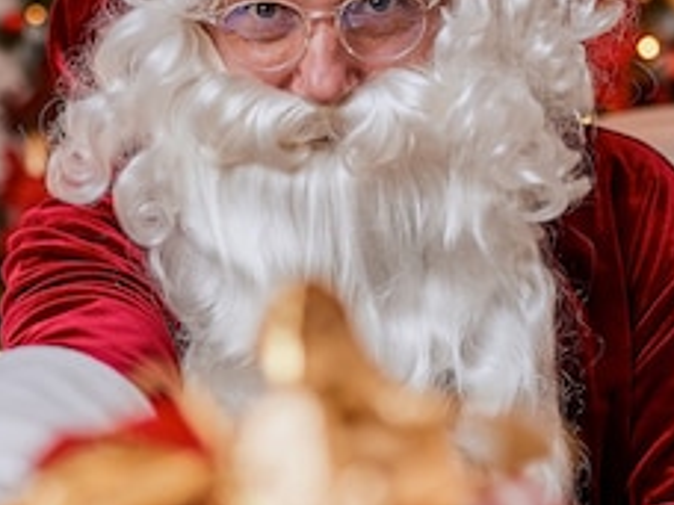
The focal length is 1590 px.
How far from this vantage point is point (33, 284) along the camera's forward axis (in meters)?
1.17

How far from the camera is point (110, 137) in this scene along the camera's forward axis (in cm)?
130

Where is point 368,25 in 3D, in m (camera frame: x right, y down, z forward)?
(0.02, -0.18, 1.25)

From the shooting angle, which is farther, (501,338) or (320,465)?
(501,338)

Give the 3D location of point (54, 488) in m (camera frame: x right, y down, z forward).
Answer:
(-0.12, 0.10, 0.64)

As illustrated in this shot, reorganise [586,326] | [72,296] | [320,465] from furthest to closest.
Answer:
[586,326]
[72,296]
[320,465]

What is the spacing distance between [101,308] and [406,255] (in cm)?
28

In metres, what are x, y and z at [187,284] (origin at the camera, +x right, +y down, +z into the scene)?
(-0.12, 0.03, 1.26)

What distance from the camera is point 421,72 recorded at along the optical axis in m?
1.24

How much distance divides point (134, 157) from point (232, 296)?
149mm

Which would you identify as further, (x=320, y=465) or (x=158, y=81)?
(x=158, y=81)

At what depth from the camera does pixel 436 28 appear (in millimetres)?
1282

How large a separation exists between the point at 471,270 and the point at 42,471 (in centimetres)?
60

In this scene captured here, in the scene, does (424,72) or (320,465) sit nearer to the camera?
(320,465)

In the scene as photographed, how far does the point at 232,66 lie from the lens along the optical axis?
1254mm

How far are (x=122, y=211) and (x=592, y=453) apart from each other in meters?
0.44

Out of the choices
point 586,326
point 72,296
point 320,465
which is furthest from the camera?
point 586,326

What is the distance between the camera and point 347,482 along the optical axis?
62 centimetres

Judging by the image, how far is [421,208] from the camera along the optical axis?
1.26 meters

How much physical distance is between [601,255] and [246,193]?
325mm

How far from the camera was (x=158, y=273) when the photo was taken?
126cm

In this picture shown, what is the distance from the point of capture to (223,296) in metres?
1.24

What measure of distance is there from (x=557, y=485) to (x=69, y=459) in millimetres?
523
